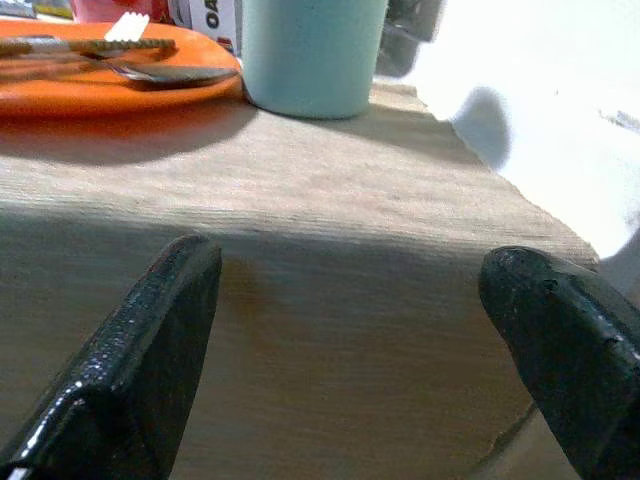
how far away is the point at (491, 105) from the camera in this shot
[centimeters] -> 21.7 cm
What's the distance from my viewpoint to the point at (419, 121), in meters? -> 0.244 m
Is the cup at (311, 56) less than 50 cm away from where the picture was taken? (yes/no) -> yes
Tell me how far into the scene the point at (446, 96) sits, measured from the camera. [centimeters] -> 27.1 cm
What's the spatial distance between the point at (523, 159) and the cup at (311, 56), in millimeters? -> 116 mm
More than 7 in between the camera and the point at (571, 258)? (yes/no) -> no
